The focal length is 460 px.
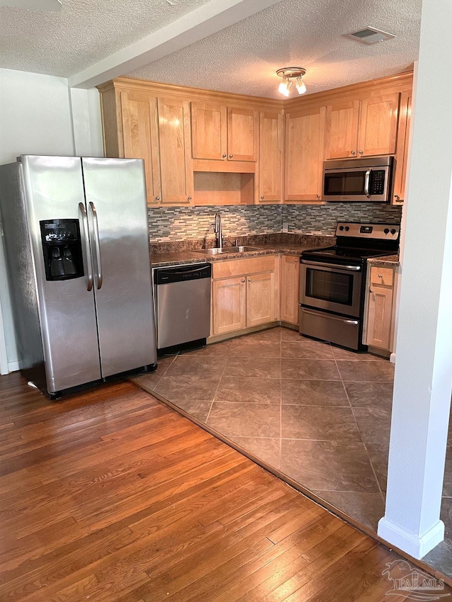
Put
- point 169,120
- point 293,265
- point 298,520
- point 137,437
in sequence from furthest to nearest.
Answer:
point 293,265
point 169,120
point 137,437
point 298,520

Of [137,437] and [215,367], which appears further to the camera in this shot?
[215,367]

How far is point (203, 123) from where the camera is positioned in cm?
431

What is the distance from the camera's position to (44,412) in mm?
3227

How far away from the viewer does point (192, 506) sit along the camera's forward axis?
2249mm

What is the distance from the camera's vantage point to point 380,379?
3.67 m

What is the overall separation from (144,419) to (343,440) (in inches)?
51.2

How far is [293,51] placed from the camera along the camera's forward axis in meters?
3.13

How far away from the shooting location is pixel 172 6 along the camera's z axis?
2.37m

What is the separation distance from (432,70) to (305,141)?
10.8 feet

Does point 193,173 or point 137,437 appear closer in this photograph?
point 137,437

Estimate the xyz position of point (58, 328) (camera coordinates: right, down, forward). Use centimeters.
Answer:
(-120, 20, 331)

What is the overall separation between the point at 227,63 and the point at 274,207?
2.24m

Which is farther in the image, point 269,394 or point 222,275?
point 222,275

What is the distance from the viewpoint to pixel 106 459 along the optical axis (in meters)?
2.65

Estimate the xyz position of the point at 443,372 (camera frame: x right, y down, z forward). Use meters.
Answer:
(0.83, 0.27, 1.76)

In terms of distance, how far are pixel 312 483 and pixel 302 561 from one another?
534 millimetres

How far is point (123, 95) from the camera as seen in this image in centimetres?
377

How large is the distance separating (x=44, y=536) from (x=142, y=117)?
3.19 meters

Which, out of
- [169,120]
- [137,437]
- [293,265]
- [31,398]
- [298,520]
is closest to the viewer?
[298,520]

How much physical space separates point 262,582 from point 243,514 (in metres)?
0.40

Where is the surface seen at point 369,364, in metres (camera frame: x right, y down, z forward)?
(1.25, 0.55, 4.01)

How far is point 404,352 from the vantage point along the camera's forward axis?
177 cm
